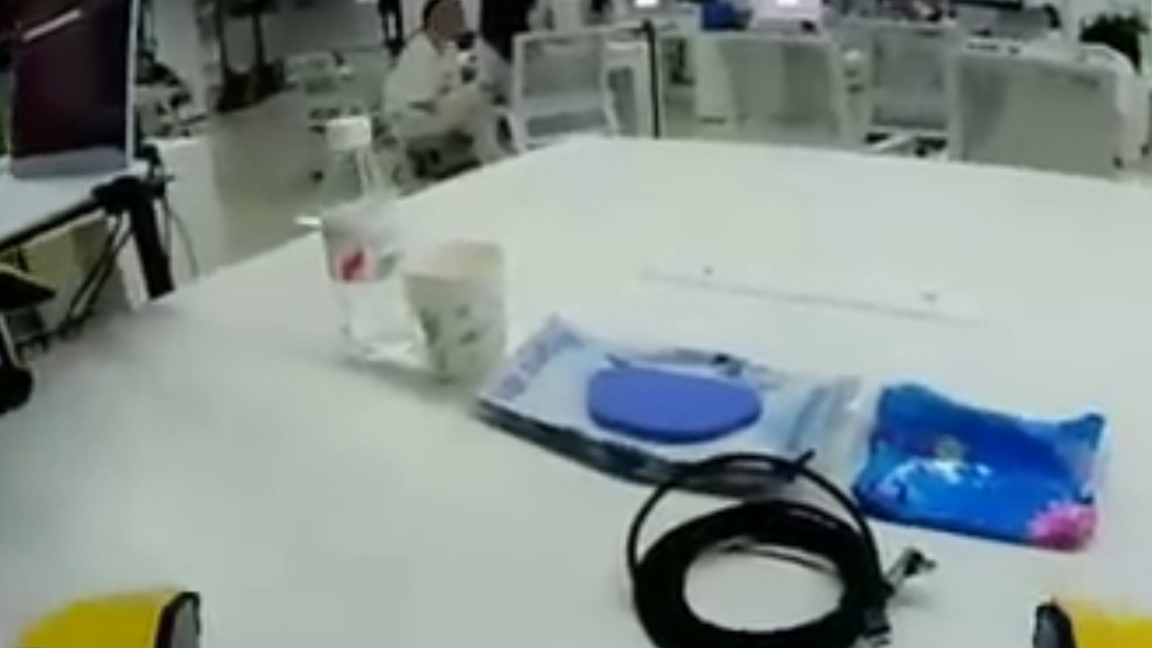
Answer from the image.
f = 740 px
**Is the cup narrow enough to fit between fingers that open to 2.4 centimetres? Yes or no?**
no

**Considering only horizontal position, should the bottle be moved right or left to be centred in the frame?**
right

